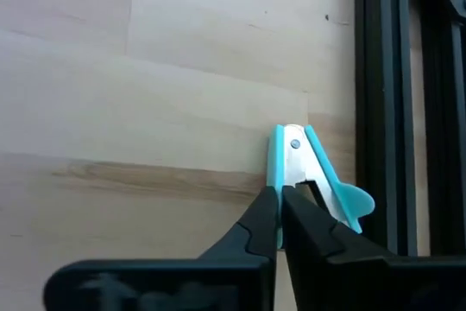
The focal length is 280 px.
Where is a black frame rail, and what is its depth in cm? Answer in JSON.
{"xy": [382, 53], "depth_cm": 15.7}
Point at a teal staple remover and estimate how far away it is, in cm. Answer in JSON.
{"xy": [299, 165], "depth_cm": 12.9}
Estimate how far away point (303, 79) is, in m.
0.158
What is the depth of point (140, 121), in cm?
12.2
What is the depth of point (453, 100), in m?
0.169
